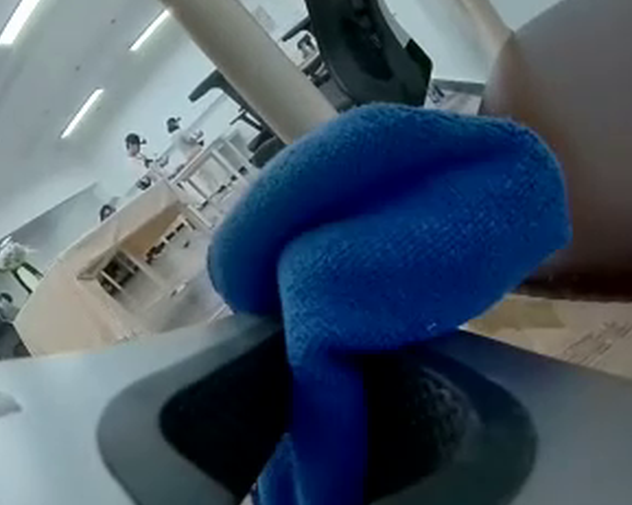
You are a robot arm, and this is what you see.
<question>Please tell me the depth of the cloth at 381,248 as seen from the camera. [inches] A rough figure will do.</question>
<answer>approximately 3 in</answer>
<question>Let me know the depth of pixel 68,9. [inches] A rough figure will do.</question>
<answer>approximately 111 in</answer>
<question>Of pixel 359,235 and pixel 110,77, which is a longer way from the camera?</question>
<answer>pixel 110,77</answer>
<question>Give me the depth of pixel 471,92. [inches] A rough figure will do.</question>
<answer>approximately 47 in</answer>
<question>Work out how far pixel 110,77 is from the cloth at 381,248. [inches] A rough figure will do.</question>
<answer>approximately 235 in</answer>
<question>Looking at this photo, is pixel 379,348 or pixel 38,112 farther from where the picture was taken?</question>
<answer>pixel 38,112</answer>
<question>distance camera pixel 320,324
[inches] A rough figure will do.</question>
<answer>approximately 3 in</answer>
